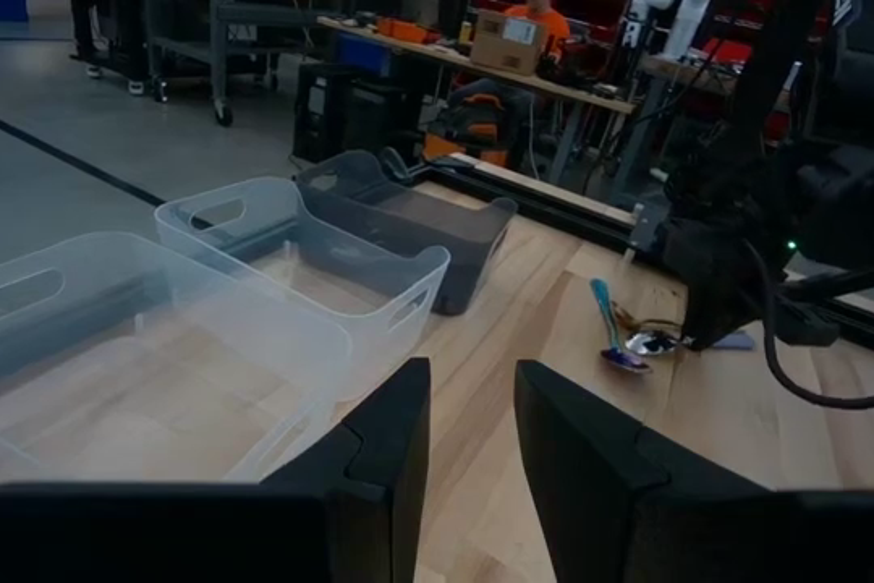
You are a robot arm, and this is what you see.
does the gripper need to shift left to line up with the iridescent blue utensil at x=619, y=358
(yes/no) no
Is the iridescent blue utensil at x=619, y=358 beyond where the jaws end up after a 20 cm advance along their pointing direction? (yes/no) yes
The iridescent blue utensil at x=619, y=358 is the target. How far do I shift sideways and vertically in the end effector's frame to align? right: 15.5 cm / down: 15.5 cm
